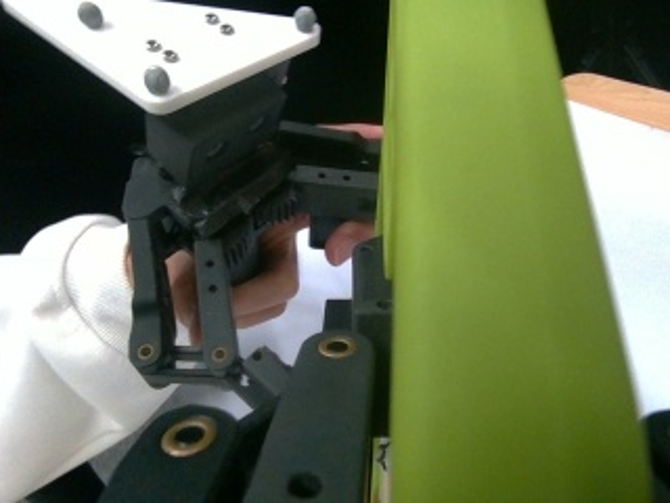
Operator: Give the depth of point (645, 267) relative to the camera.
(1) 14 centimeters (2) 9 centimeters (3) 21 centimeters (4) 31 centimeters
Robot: (4) 31 centimeters
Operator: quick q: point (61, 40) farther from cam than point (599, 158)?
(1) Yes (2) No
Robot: (2) No
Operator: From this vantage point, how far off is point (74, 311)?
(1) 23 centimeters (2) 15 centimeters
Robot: (1) 23 centimeters
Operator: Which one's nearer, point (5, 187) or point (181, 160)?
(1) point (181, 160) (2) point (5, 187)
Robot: (1) point (181, 160)
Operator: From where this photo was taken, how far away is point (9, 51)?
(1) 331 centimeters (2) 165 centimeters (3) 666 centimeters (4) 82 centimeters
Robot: (4) 82 centimeters
